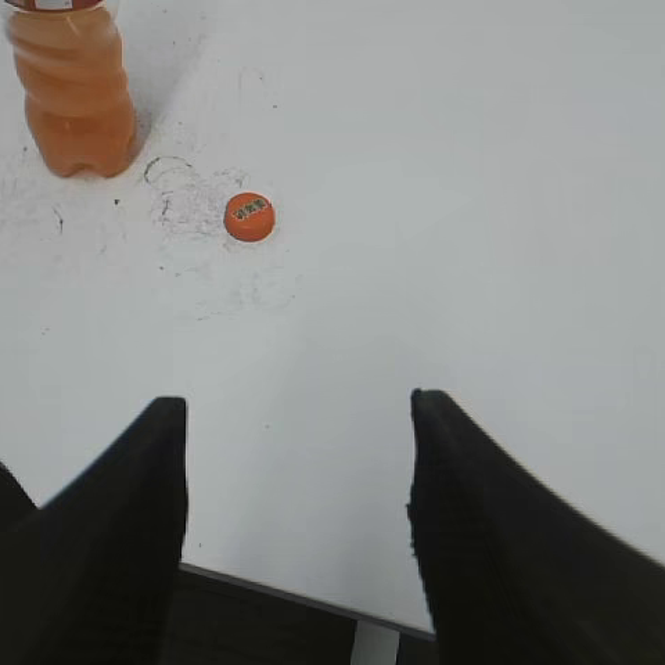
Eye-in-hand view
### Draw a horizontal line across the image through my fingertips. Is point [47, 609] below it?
Yes.

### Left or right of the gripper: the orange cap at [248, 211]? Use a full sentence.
The orange cap at [248, 211] is positioned to the gripper's left.

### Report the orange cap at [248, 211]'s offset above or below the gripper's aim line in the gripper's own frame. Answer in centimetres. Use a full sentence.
The gripper's vertical error to the orange cap at [248, 211], expressed in its own frame, is 4cm down.

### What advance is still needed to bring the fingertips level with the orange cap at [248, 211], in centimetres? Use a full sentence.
In the pointing direction, the distance still to close between the jaws and the orange cap at [248, 211] is 28cm.

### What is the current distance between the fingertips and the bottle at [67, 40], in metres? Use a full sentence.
The straight-line distance between the gripper tips and the bottle at [67, 40] is 0.29m.

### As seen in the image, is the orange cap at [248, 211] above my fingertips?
Yes.

